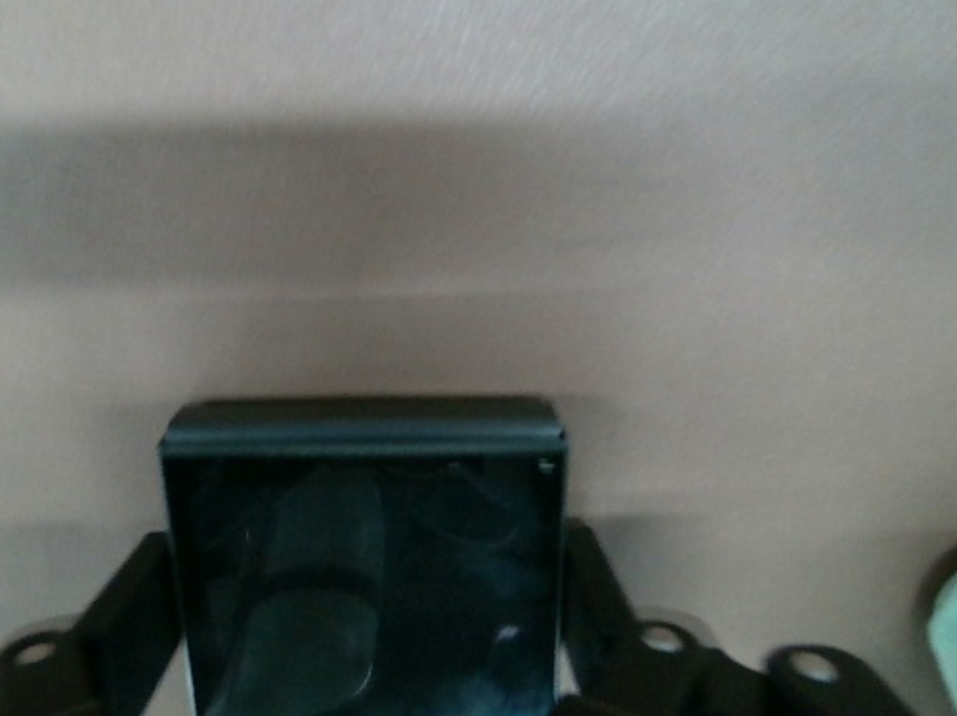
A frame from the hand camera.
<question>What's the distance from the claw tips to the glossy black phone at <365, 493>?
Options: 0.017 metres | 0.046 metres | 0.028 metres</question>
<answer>0.046 metres</answer>
